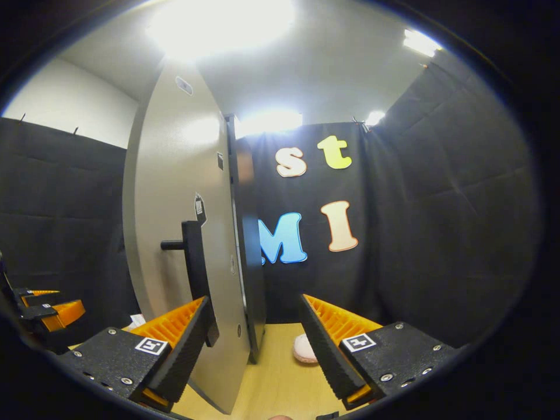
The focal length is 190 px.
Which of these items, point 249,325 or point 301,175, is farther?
point 301,175

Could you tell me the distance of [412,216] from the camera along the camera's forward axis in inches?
27.71

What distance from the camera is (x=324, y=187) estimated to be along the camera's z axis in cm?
105.4

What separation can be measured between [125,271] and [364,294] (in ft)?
4.352

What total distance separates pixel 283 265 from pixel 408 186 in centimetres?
78.4

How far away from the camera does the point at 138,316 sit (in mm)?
513

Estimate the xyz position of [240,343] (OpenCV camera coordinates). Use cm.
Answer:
(-7.9, 36.1, 32.9)

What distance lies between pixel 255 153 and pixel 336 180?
22.43 inches

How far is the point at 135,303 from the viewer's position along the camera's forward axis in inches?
25.47

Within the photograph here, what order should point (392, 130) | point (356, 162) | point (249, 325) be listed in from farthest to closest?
point (356, 162), point (392, 130), point (249, 325)

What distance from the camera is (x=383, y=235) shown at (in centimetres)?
87.9

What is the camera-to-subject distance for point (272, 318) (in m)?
0.847

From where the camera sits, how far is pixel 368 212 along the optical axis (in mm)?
968

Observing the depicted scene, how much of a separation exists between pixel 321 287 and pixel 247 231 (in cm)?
63.1

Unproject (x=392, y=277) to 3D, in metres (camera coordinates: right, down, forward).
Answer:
(0.585, 0.374, 0.755)

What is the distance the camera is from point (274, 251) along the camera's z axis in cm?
96.6

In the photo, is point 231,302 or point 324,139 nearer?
point 231,302
